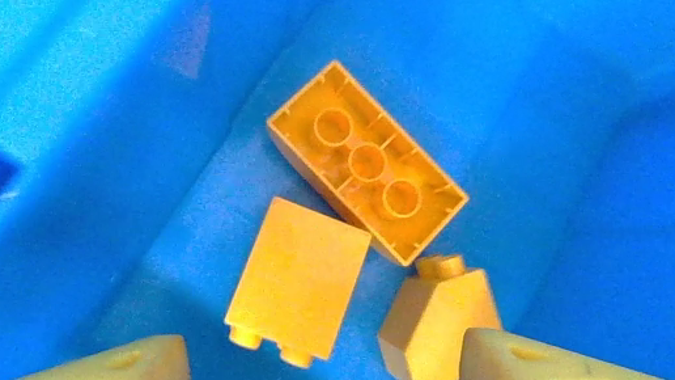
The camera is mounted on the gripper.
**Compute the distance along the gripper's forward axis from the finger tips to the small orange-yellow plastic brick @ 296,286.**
roughly 47 mm

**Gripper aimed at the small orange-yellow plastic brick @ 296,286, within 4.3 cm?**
yep

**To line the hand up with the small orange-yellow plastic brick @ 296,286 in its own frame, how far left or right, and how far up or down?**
left by 8 mm, down by 22 mm

